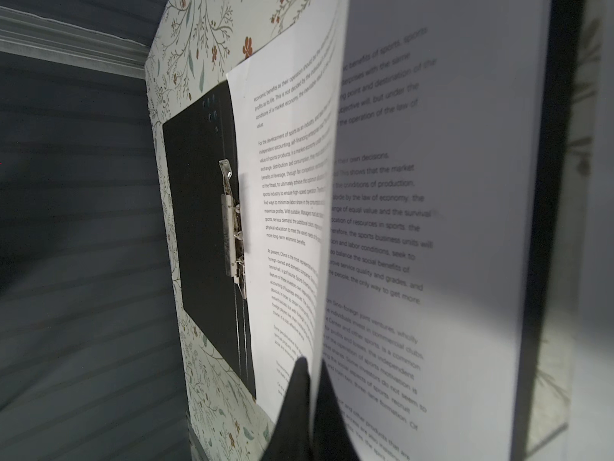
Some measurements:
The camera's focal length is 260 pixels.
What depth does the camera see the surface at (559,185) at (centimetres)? 8.1
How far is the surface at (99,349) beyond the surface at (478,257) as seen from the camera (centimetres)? 41.5
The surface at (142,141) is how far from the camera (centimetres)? 54.8
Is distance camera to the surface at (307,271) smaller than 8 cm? Nope
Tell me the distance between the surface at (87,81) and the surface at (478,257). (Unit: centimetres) 67.8
